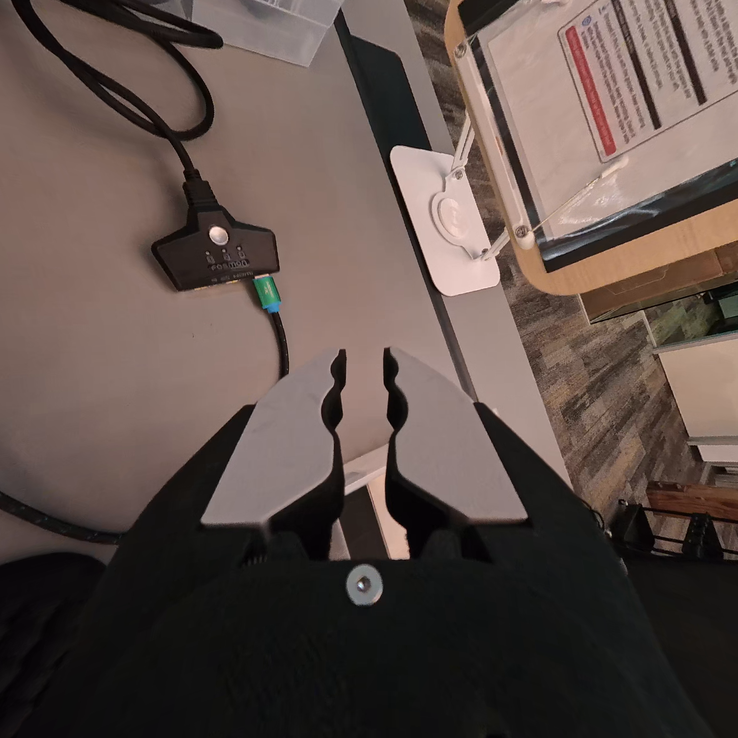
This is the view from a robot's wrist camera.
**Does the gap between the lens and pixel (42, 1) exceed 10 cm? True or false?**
True

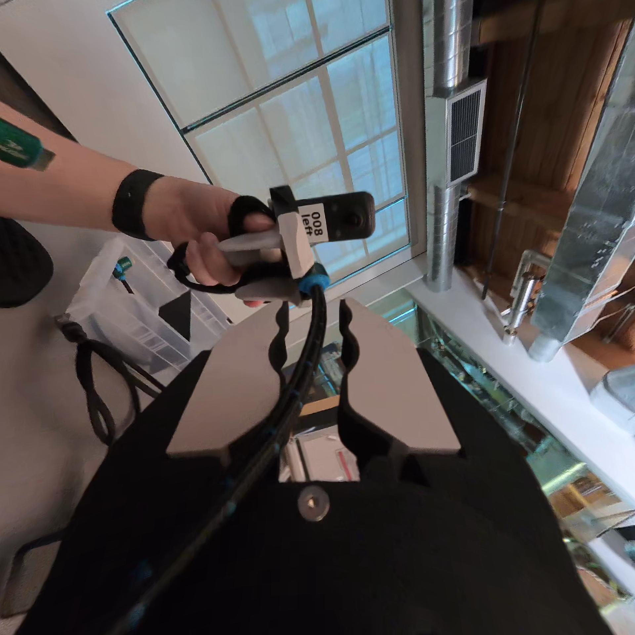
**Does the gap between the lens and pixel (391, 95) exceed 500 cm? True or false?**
False

